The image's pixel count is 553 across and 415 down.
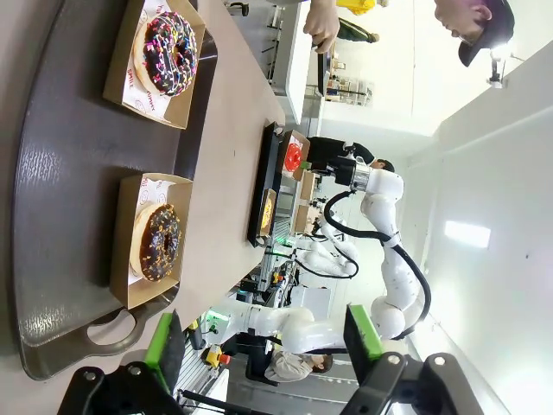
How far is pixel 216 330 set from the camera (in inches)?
43.46

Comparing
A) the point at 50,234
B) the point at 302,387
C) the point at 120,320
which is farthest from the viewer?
the point at 302,387

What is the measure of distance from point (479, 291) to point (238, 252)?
2.534m

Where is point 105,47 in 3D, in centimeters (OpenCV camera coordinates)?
(-15.5, -15.7, 23.7)

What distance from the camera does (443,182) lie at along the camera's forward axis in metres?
3.565

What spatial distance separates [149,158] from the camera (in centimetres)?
36.2

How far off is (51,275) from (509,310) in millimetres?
2683

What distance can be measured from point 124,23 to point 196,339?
93.8 cm

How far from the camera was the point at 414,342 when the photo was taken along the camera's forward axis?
10.996ft

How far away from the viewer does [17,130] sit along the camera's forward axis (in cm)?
16.8

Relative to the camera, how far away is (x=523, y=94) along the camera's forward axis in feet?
6.273

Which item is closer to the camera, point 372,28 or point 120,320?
point 120,320

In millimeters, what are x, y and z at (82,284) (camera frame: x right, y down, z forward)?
(-188, 70, 269)

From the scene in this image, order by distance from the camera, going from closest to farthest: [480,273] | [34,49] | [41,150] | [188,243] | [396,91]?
[34,49] → [41,150] → [188,243] → [480,273] → [396,91]

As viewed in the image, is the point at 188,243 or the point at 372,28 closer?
the point at 188,243

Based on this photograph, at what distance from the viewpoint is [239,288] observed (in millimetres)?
2930

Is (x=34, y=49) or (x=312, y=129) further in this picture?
(x=312, y=129)

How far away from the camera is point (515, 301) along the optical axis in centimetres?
179.0

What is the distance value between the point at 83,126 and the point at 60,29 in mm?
92

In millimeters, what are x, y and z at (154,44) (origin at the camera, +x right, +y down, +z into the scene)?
(-112, -163, 258)

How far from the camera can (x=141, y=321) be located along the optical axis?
0.354 meters

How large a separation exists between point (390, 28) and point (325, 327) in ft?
17.195

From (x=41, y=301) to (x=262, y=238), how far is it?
2.855 feet
